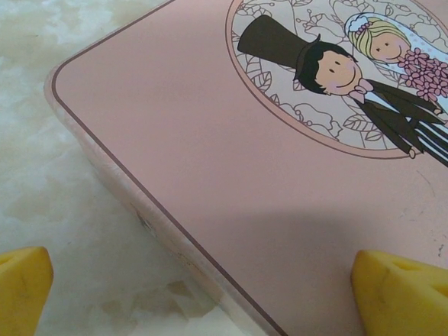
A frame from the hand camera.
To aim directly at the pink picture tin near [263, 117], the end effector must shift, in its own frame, up.
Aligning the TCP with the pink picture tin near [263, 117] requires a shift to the right.
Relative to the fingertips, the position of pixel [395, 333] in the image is lower.
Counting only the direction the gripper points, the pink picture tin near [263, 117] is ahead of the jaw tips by 4.4 centimeters.
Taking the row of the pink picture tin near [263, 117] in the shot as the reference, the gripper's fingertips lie below it.
